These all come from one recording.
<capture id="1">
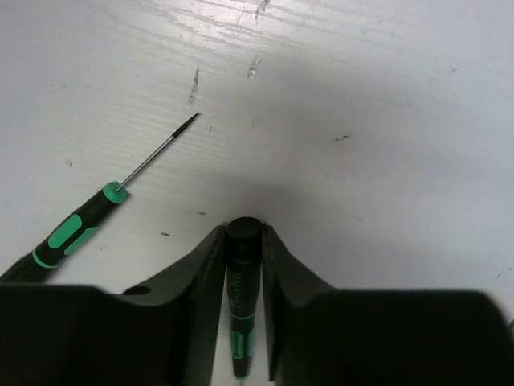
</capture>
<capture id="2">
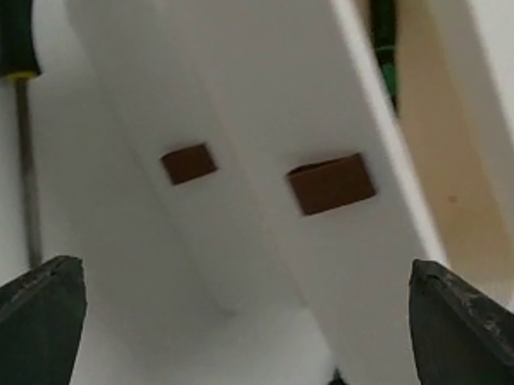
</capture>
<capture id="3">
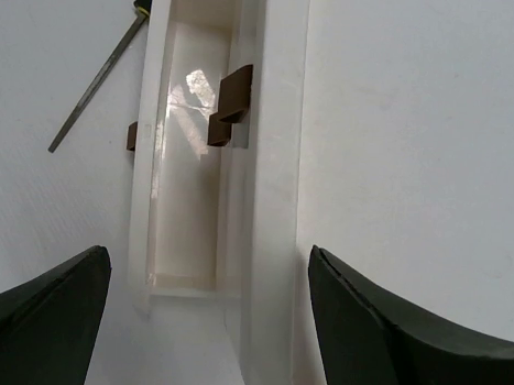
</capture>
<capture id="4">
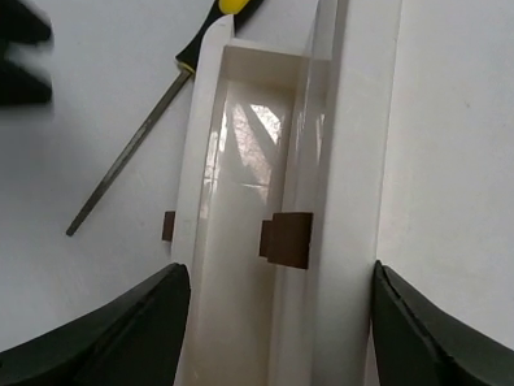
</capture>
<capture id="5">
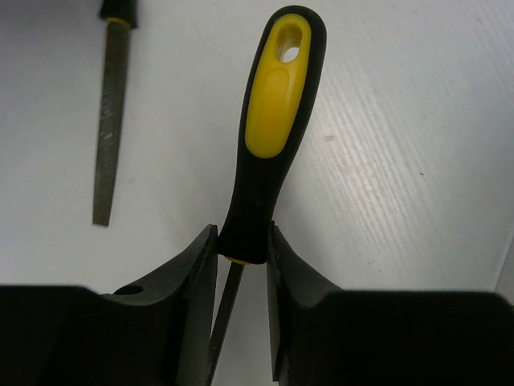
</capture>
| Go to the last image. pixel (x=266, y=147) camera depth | 12.4 centimetres |
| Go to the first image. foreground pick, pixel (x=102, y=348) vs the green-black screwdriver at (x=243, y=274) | pixel (x=102, y=348) |
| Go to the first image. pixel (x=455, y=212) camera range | 14.7 centimetres |
